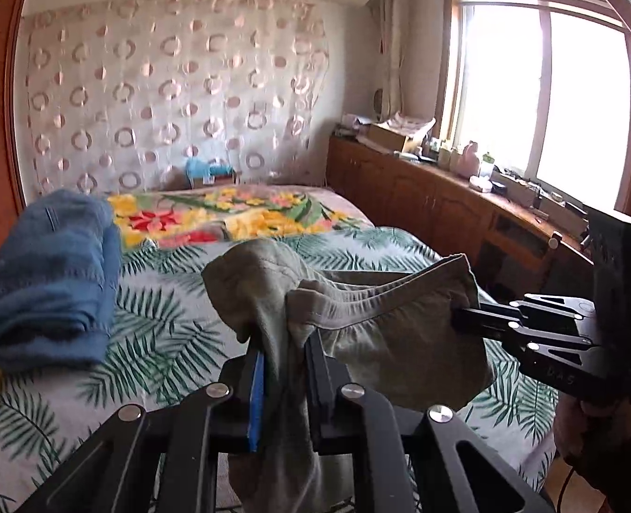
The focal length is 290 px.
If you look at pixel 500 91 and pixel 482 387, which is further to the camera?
pixel 500 91

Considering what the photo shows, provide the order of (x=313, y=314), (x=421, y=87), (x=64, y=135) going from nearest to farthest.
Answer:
(x=313, y=314) → (x=64, y=135) → (x=421, y=87)

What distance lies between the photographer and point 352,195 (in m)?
2.061

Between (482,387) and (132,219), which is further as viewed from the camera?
(132,219)

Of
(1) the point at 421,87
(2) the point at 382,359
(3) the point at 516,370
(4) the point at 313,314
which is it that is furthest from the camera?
(1) the point at 421,87

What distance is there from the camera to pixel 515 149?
4.435 feet

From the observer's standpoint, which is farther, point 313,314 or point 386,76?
point 386,76

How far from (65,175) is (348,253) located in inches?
78.84

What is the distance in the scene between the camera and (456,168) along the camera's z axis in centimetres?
154.4

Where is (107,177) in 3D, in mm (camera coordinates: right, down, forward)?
(-1377, -555, 1516)

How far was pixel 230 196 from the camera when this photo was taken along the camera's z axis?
1281 millimetres

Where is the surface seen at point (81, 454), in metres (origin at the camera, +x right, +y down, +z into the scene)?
(-0.052, 0.046, 0.037)

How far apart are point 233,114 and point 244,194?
2.734ft

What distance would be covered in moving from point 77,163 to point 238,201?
128.3 cm

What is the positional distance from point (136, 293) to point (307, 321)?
11.16 inches

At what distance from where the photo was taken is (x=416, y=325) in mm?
159

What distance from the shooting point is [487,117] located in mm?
1462

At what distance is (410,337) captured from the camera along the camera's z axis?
0.153 m

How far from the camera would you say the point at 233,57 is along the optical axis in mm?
1543

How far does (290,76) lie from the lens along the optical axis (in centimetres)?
176.8

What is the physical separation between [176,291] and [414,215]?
1524 millimetres

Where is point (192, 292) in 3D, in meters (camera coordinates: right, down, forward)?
(-0.145, 0.042, 0.319)

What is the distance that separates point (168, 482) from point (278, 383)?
60 mm
